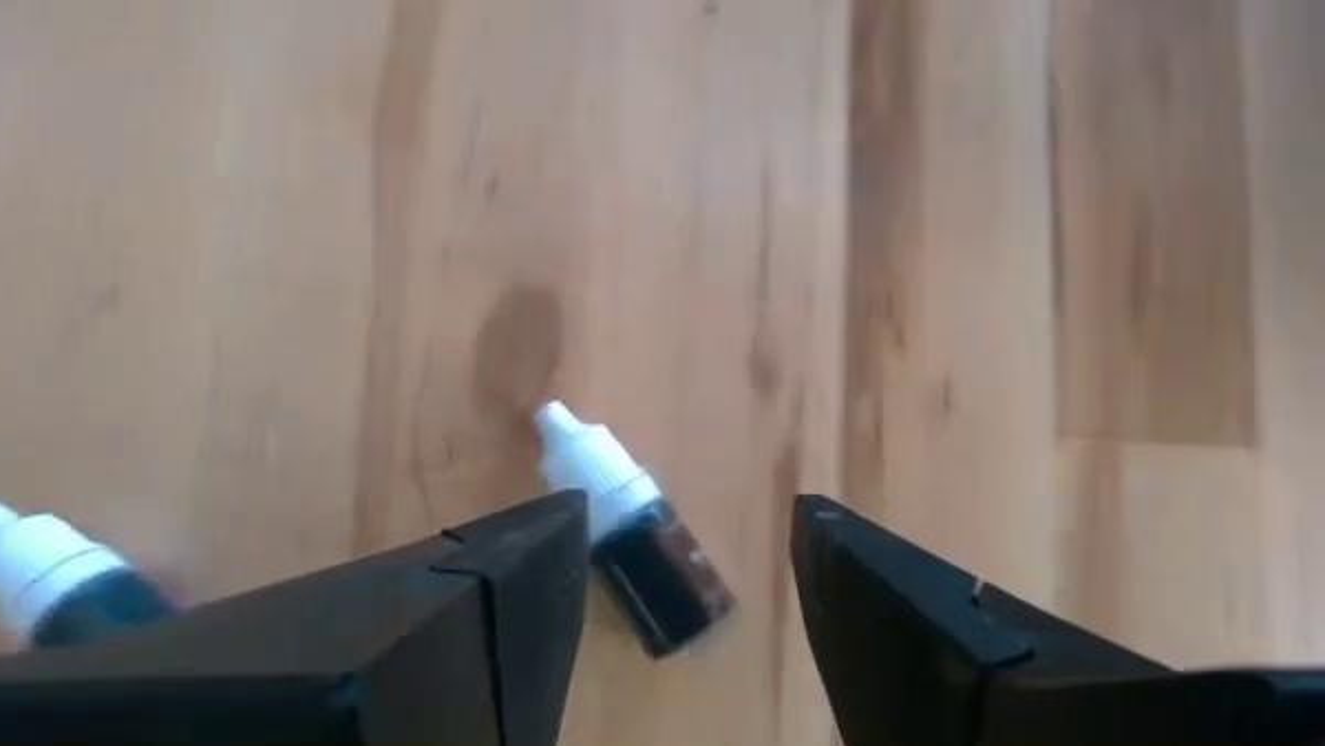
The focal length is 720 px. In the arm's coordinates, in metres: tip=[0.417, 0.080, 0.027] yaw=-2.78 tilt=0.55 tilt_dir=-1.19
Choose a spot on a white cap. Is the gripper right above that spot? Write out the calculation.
White cap: pixel (599, 469)
Spot straight below the gripper: (692, 520)
Offset right in the image: about -0.017 m
Offset up in the image: about 0.010 m
Image right, in the arm's axes = (cos(yaw), sin(yaw)) = (cos(-2.78), sin(-2.78)) = (-0.935, -0.354)
Image up, in the arm's axes = (-sin(yaw), cos(yaw)) = (0.354, -0.935)
Move = offset right * image right + offset up * image up = -0.017 * (-0.935, -0.354) + 0.010 * (0.354, -0.935) = (0.019, -0.003) m
New position = tip + move = (0.417, 0.080) + (0.019, -0.003) = (0.436, 0.077) m
Length of the move = sqrt(0.019^2 + (-0.003)^2) = 0.019 m
Lined up (within 0.02 m)? 0.019 < 0.02, so yes
